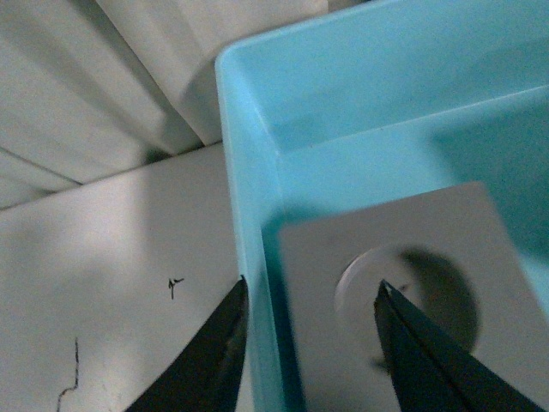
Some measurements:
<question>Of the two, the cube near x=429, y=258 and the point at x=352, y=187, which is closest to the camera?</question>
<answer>The cube near x=429, y=258 is nearer the lens.</answer>
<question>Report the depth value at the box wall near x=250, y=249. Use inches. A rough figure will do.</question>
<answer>About 6 in from the camera.</answer>
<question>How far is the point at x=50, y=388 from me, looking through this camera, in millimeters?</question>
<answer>Close to 238 mm.</answer>
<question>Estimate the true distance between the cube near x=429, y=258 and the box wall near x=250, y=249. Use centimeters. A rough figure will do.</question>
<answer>7 cm or so.</answer>
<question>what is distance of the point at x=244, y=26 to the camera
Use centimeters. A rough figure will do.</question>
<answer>18 cm.</answer>
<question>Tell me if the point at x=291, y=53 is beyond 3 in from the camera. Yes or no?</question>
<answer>yes</answer>
